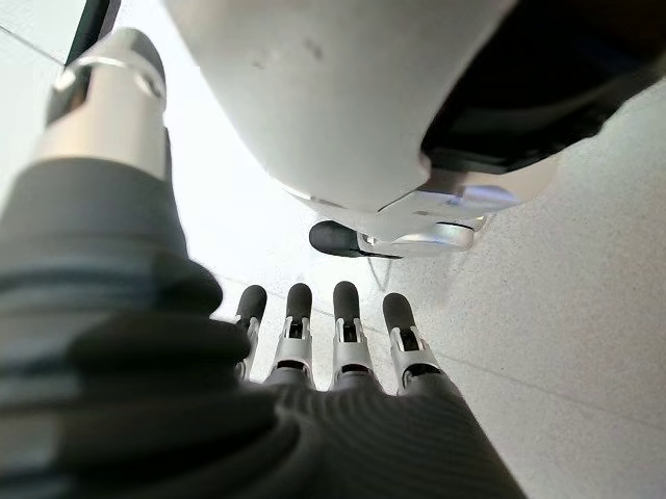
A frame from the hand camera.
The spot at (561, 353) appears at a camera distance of 61.1 cm.
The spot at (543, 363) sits 60.8 cm from the camera.
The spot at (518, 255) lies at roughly 61.6 cm from the camera.
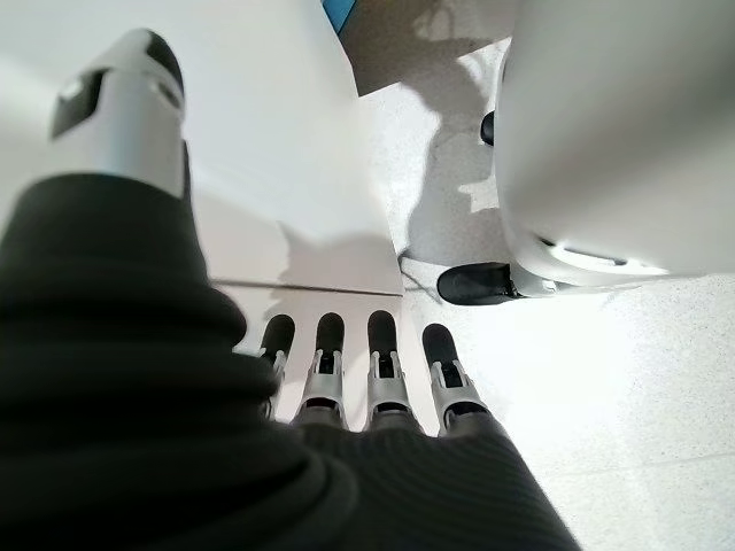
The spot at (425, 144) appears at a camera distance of 64.7 cm.
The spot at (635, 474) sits 51.3 cm from the camera.
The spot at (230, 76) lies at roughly 20.0 cm from the camera.
